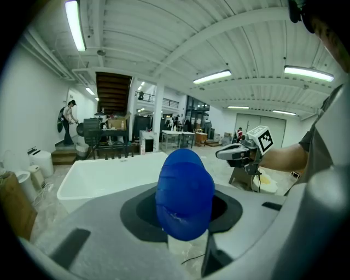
Prompt: Say the depth of pixel <151, 170>. Measure in meters.
Response: 1.04 m

Prompt: Camera-to-pixel <219, 98> range in meters?
Response: 3.97 m

Prompt: Please tell me the depth of pixel <148, 161> as seen from the camera. Measure in meters.
Response: 1.23 m

Prompt: What distance separates pixel <197, 97> from pixel <151, 170> in meters?
Response: 4.21 m

Prompt: Straight-line distance, pixel <139, 144> to pixel <195, 142> in meters?
Response: 3.14 m

Prompt: Between pixel <139, 144> and pixel <197, 97>, how much farther out is the latter in meters?
Response: 1.24 m

